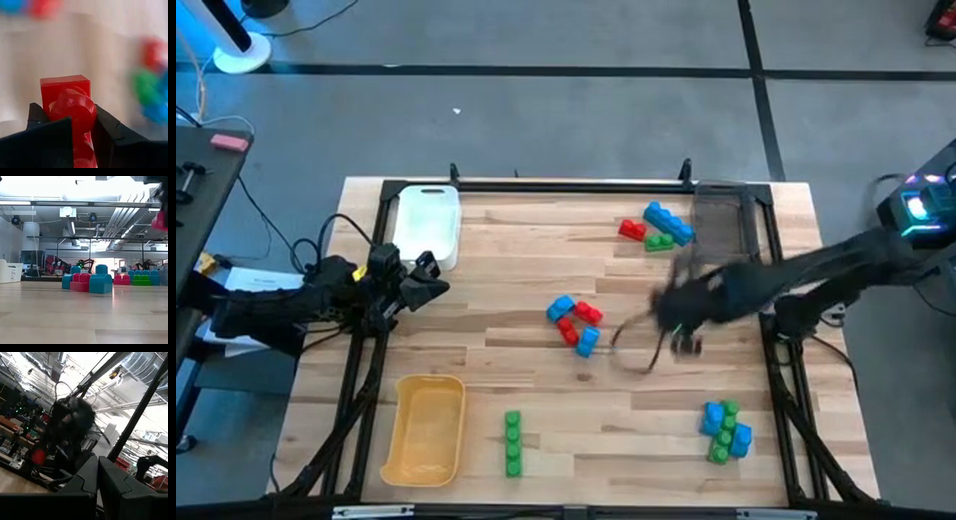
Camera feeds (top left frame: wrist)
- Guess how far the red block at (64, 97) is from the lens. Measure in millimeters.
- 86 mm
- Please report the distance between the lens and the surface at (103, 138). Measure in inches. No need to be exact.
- 3 in
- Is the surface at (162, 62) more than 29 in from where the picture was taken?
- no
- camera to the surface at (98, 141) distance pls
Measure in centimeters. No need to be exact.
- 8 cm
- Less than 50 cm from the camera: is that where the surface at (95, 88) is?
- yes
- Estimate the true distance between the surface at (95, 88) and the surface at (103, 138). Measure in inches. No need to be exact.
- 9 in
